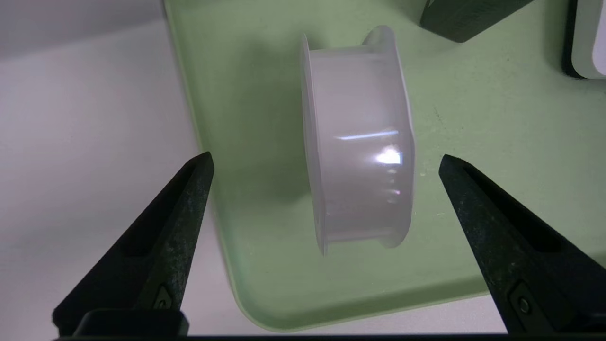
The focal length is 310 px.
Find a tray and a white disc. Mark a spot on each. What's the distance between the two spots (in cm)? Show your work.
Tray: pixel (264, 265), depth ≈ 21.5 cm
White disc: pixel (357, 142), depth ≈ 10.6 cm
Difference in the image plane ≈ 8.8 cm
Depth difference = 21.5 − 10.6 = 10.9 cm
Distance = √(difference in the image plane² + depth difference²) = √(8.8² + 10.9²) = 14.0 cm
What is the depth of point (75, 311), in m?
0.06
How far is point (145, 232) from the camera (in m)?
0.08
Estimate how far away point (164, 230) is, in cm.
8.1
